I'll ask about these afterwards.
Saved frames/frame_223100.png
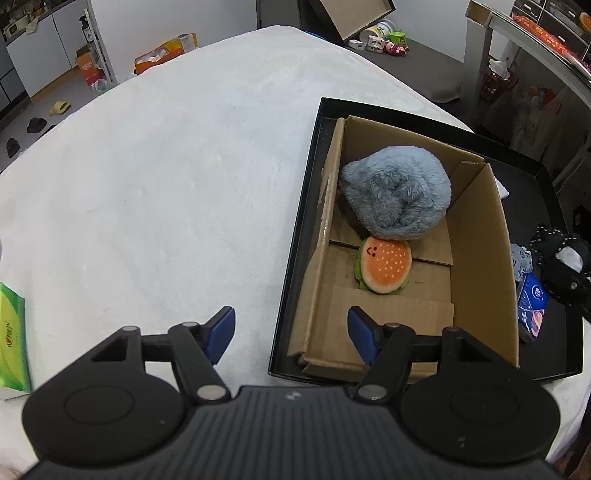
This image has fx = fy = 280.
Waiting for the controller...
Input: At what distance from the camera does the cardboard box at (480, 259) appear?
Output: 19.7 cm
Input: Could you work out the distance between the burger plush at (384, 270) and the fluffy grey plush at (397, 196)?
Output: 6.3 cm
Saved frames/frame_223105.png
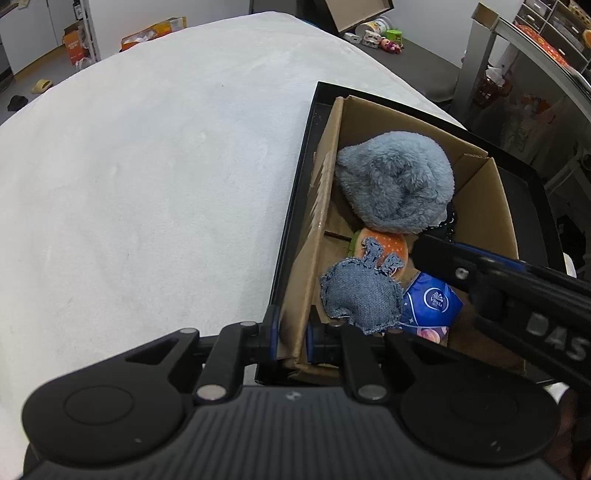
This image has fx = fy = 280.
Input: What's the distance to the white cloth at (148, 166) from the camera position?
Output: 25.0 cm
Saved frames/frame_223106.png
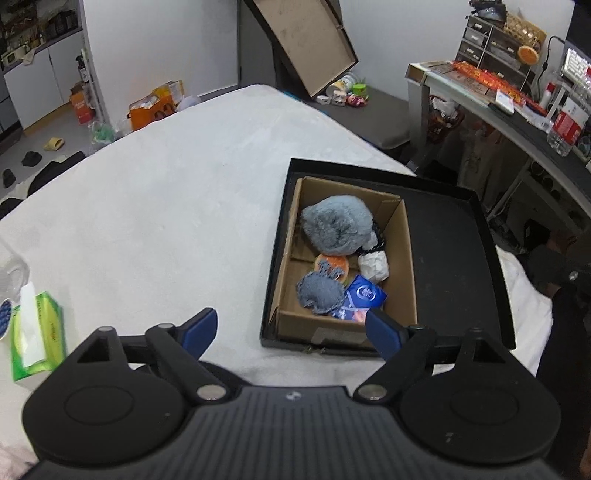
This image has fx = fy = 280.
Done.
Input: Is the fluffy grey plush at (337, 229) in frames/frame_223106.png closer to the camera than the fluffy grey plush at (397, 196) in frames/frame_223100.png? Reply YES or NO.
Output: NO
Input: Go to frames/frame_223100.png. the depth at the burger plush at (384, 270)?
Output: 22.1 cm
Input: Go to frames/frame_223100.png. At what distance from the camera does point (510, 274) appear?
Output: 15.4 cm
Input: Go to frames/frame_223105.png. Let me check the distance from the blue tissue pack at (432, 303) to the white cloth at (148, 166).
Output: 29.3 cm
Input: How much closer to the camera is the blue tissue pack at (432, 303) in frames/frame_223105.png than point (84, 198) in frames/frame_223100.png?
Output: 10.5 cm
